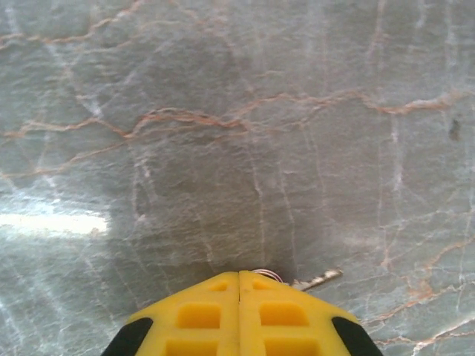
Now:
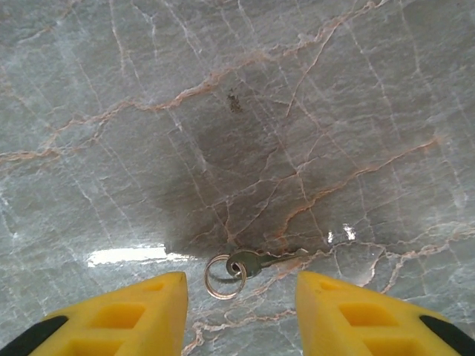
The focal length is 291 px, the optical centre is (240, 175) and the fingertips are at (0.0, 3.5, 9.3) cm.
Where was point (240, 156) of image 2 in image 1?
[433, 183]
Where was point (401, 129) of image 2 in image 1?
out of view
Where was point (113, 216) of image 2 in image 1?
[278, 218]
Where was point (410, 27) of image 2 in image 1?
out of view
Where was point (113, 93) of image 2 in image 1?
[346, 78]
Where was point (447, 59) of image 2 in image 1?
out of view
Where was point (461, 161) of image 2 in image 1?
out of view
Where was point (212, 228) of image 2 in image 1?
[374, 249]
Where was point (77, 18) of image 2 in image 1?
out of view
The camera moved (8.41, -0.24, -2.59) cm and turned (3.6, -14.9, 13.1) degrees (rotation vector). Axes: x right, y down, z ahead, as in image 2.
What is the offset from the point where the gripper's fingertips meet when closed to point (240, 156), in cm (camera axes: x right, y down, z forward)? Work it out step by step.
Match in image 1: (433, 183)
Lens distortion: small
Corrected for the turn = (433, 183) rotated by (-3.6, 14.9, -13.1) degrees = (565, 140)
Parallax in x = 565 - 240 = 325 px
Pixels from centre = 565 - 240 = 325 px
Depth = (focal length × move right - pixels from centre × move ahead) / parallax = (291 × 8.41 - 325 × (-2.59)) / 325 = (2447.31 - (-841.75)) / 325 = 3289.06 / 325 = 10.1 cm
Right of the camera = (x - centre x) × depth / focal length = (240 - 240) × 10.1 / 291 = 0.0 cm
Down from the camera = (y - centre y) × depth / focal length = (156 - 175) × 10.1 / 291 = -0.7 cm
Offset = (right, down, depth) - fingertips = (0.0, -0.7, 10.1) - (0.0, 3.5, 9.3) = (0.0, -4.2, 0.8) cm
Is that point where the fingertips would close? no
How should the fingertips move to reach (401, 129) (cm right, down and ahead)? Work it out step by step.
Match in image 1: out of view, so can't triangulate
Depth ≈ 9.7 cm
Right of the camera = (x - centre x) × depth / focal length = (401 - 240) × 9.7 / 291 = 5.4 cm
Down from the camera = (y - centre y) × depth / focal length = (129 - 175) × 9.7 / 291 = -1.5 cm
Offset = (right, down, depth) - fingertips = (5.4, -1.5, 9.7) - (0.0, 3.5, 9.3) = (5.4, -5.0, 0.4) cm
Is that point where the fingertips would close? no
